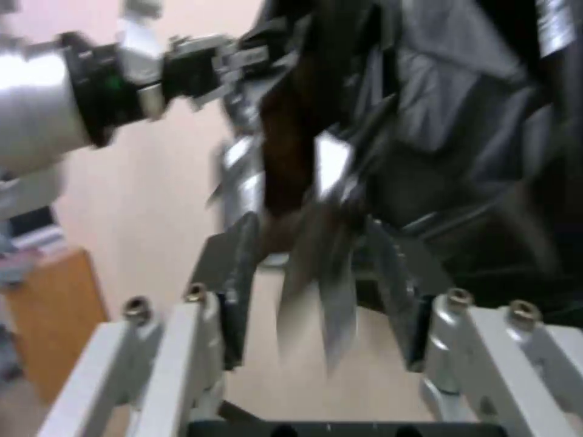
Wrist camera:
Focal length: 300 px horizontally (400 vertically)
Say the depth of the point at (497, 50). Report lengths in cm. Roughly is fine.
26
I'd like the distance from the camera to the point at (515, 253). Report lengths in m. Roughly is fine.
0.29
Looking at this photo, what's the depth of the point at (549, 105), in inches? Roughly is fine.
10
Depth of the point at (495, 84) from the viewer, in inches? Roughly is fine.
10
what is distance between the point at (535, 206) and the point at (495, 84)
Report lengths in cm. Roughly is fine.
9
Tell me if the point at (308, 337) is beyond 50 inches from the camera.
No.
